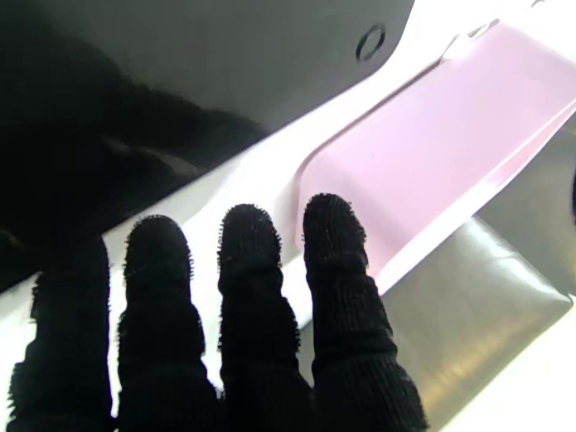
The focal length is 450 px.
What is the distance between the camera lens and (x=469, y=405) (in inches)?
21.07

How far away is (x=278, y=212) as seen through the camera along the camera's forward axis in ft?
0.79

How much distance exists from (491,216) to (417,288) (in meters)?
0.15

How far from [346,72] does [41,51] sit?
12.3 centimetres

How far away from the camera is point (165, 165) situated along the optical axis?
0.479 ft

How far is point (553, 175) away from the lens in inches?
26.51

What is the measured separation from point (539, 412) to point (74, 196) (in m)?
0.58

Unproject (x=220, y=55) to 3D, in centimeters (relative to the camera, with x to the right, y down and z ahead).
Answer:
(-2.0, -4.6, 12.8)

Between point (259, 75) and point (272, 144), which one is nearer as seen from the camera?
point (259, 75)

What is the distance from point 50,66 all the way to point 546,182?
2.330ft

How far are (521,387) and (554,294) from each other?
127 millimetres

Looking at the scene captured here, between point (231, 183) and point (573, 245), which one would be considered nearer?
point (231, 183)

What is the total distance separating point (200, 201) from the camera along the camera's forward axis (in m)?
0.18

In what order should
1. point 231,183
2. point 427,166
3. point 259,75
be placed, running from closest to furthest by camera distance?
point 259,75, point 231,183, point 427,166

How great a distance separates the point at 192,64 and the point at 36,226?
6.4 cm

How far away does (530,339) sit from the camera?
566 millimetres

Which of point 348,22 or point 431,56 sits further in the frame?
point 431,56

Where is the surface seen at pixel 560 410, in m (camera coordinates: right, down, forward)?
(0.307, 0.219, 0.532)

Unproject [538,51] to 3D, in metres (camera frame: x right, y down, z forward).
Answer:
(0.134, -0.089, 0.250)

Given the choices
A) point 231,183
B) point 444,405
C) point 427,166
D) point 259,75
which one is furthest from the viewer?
point 444,405

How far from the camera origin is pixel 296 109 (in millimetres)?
179

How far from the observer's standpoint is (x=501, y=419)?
20.85 inches

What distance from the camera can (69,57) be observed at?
0.10 meters
